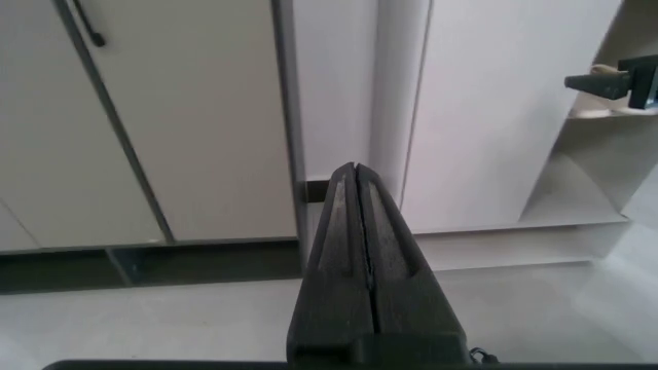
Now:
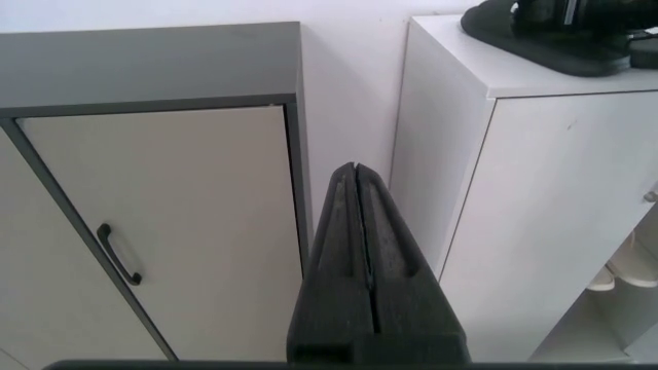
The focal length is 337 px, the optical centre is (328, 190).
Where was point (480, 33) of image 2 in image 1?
out of view
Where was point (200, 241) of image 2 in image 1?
out of view
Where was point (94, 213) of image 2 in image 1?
out of view
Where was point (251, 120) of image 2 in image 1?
out of view
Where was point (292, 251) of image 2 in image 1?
out of view
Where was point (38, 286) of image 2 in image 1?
out of view
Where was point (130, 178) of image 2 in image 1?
out of view
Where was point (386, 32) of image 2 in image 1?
out of view
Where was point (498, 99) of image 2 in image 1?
out of view
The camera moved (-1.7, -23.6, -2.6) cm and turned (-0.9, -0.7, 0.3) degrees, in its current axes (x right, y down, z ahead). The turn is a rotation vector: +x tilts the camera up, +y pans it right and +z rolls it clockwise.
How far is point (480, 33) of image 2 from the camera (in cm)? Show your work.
Match in image 1: out of view, so can't triangulate
Estimated depth ~ 29.7 cm
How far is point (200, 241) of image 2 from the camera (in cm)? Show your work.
Match in image 1: out of view, so can't triangulate
Estimated depth ~ 30.2 cm
